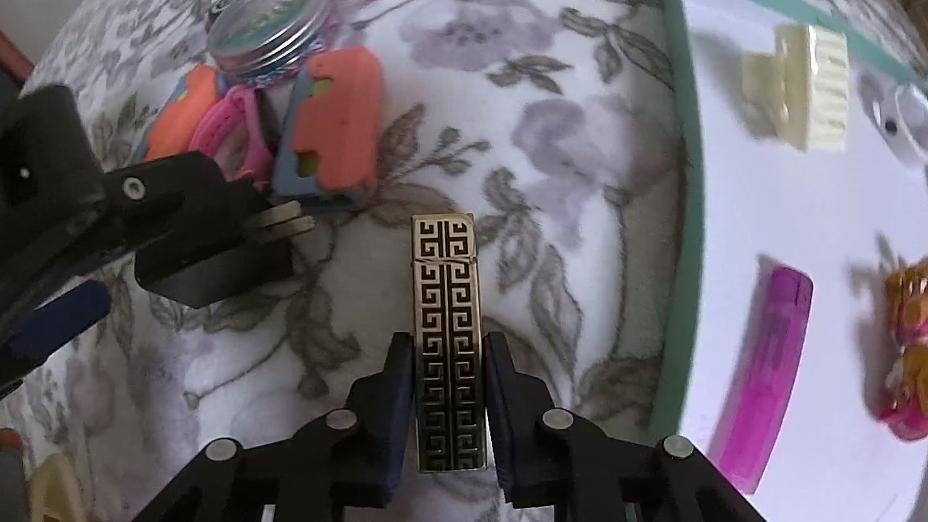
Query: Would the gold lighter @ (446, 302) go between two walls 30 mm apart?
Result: yep
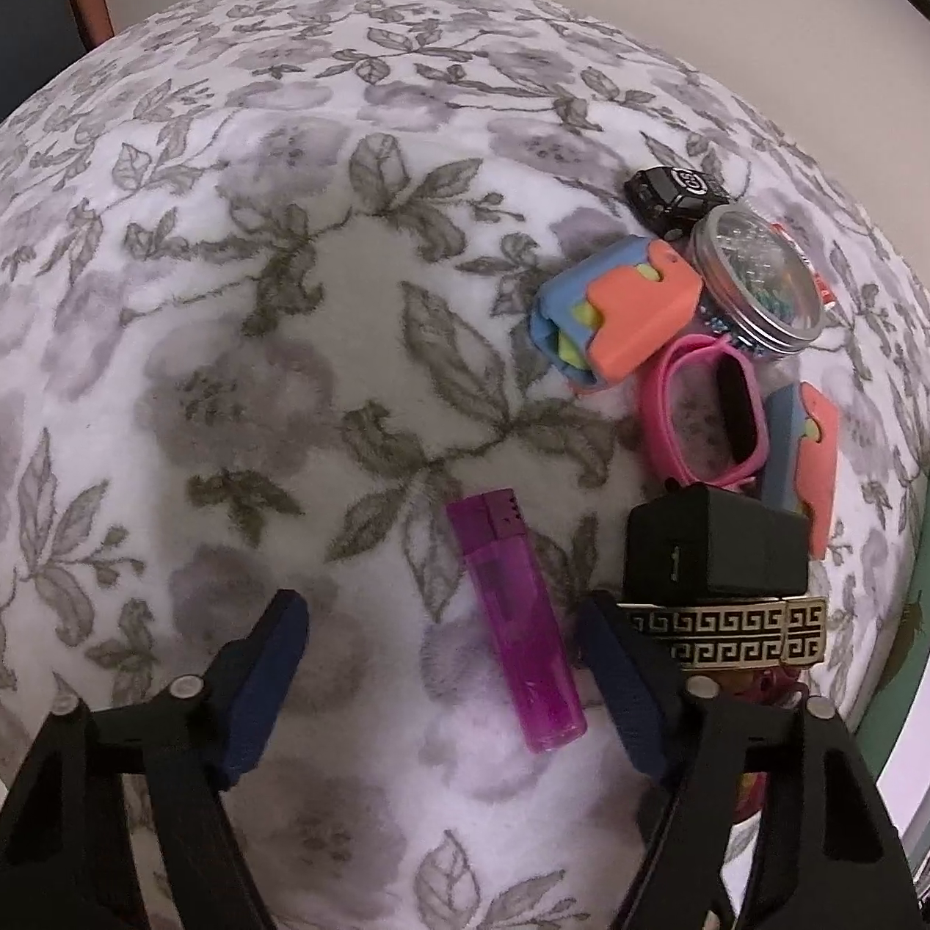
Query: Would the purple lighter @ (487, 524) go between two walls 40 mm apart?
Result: yep
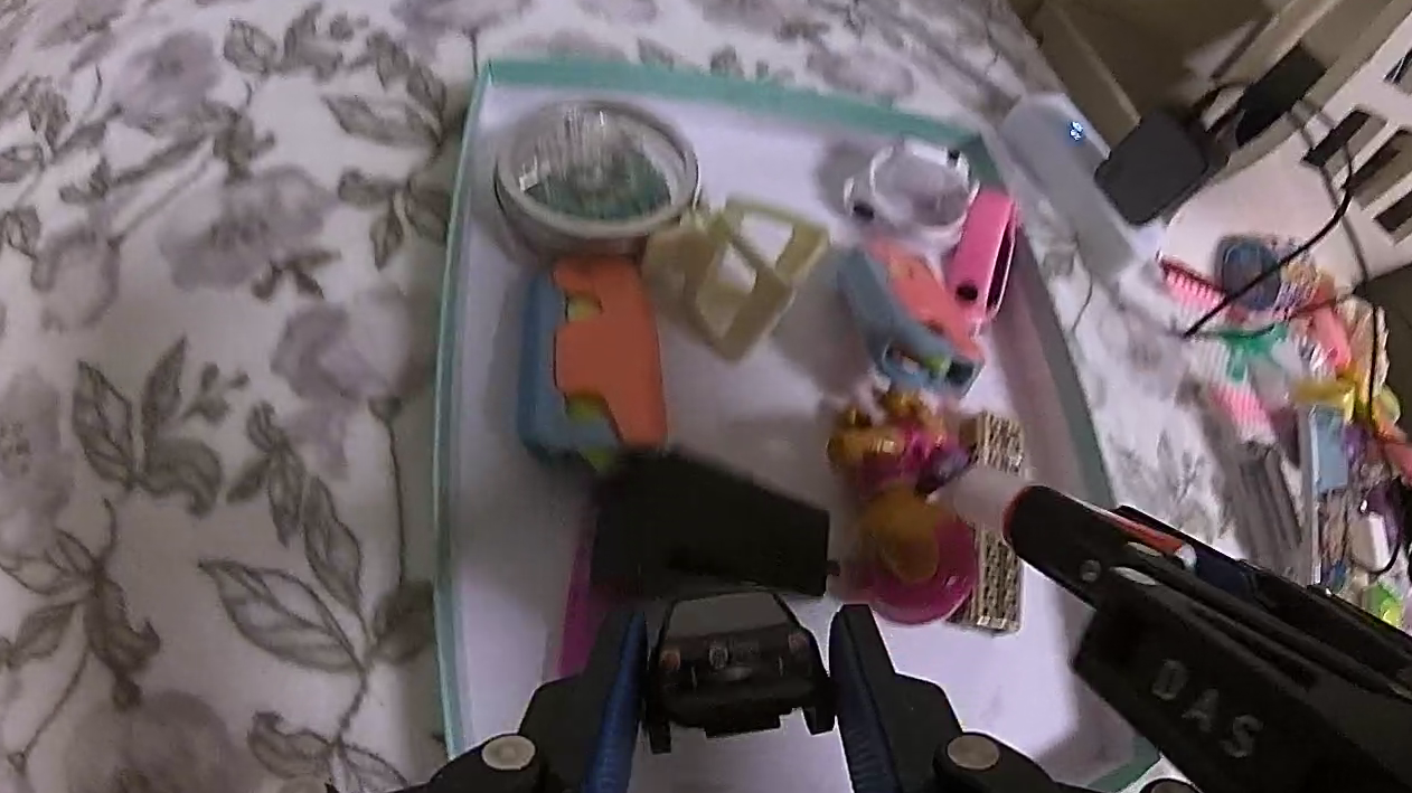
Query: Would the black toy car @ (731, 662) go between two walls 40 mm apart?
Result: yep
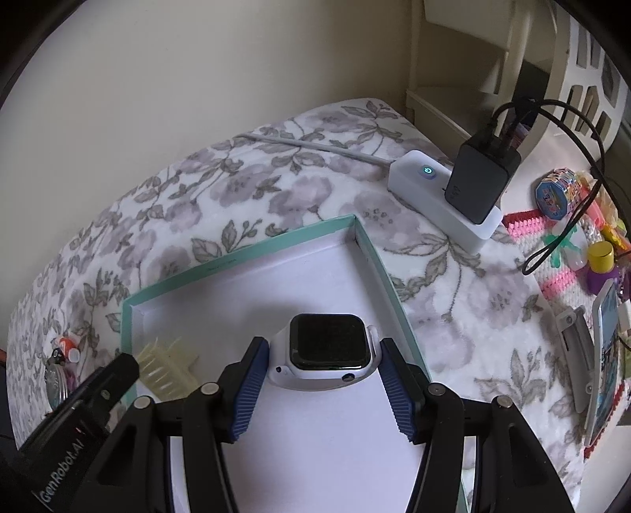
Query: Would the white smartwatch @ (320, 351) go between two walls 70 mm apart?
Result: yep
